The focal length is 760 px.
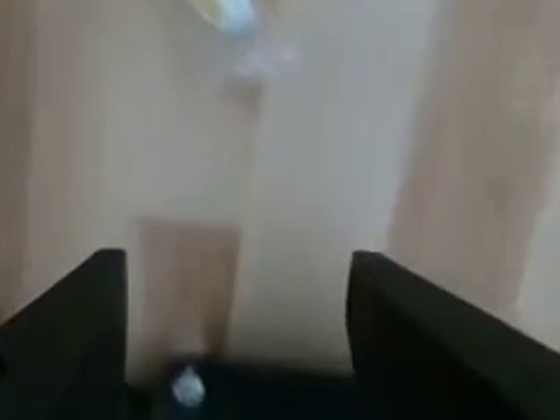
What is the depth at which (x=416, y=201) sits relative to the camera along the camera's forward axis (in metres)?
0.24

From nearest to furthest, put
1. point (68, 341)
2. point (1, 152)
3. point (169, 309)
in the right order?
point (68, 341) → point (1, 152) → point (169, 309)

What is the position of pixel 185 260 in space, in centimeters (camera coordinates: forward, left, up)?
(24.1, 3.0, -1.6)

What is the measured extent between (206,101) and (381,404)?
14.2cm

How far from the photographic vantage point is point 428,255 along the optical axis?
248 mm

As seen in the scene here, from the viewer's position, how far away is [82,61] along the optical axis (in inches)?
8.47

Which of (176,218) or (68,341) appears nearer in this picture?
(68,341)

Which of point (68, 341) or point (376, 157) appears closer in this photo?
point (68, 341)

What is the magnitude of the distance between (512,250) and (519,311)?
2.1 centimetres

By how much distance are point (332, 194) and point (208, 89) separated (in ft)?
0.17

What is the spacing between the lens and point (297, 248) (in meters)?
0.24

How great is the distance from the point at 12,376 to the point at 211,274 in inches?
6.96

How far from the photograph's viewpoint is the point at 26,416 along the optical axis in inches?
2.39

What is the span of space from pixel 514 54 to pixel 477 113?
0.064ft

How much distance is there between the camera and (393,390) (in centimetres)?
9.3

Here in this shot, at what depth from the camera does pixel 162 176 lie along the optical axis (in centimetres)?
23.0

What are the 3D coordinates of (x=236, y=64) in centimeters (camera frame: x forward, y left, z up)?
(22.0, 1.3, 4.3)

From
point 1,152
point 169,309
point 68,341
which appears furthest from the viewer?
point 169,309

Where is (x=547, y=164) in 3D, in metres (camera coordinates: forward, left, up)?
(0.241, -0.079, 0.014)

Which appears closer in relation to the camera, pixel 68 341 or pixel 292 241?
pixel 68 341

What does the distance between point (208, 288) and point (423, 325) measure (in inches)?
6.53

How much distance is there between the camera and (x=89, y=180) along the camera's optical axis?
0.23 meters

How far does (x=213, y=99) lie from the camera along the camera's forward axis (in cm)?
22.3
